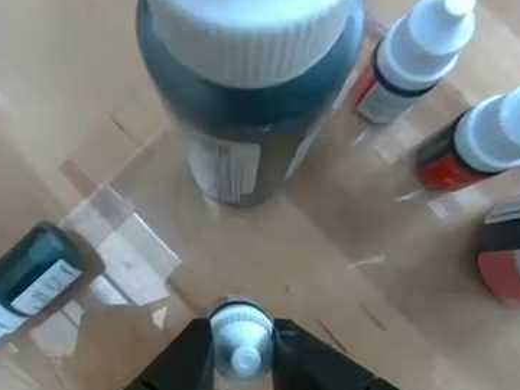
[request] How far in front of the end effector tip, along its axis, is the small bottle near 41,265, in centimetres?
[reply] about 2.9 centimetres
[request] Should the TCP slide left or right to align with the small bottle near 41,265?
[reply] left
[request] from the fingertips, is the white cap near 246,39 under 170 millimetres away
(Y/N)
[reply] Y
